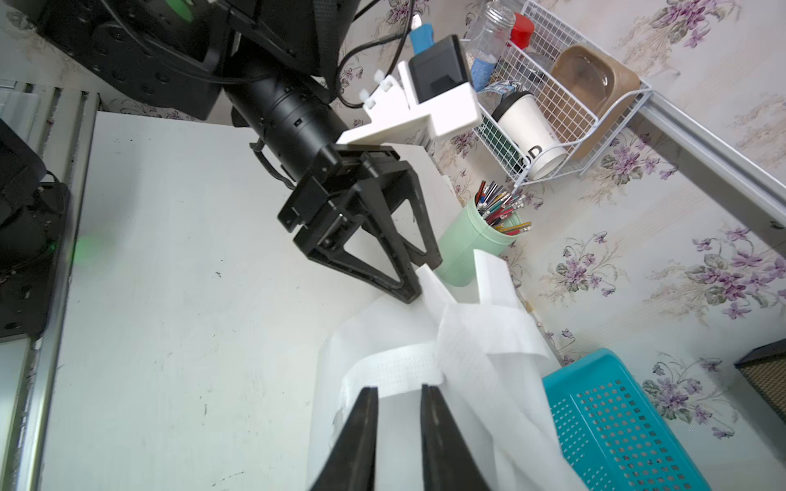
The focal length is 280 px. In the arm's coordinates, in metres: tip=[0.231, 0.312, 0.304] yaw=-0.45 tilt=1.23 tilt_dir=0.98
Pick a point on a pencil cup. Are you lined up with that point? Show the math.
Pencil cup: at (468, 236)
Spot straight below the gripper: (289, 475)
Gap right in the picture ≈ 0.207 m
Gap up in the picture ≈ 0.309 m
Picture right, in the arm's axes = (cos(yaw), sin(yaw)) = (cos(-0.45), sin(-0.45)) = (0.900, -0.435)
Picture up, in the arm's axes = (-sin(yaw), cos(yaw)) = (0.435, 0.900)
Move = gap right × picture right + gap up × picture up = 0.207 × (0.900, -0.435) + 0.309 × (0.435, 0.900) = (0.321, 0.188) m
New position = tip + move = (0.231, 0.312) + (0.321, 0.188) = (0.552, 0.500) m
Length of the move = √(0.321² + 0.188²) = 0.372 m
Lined up (within 0.02 m)? 0.372 ≥ 0.02, so no
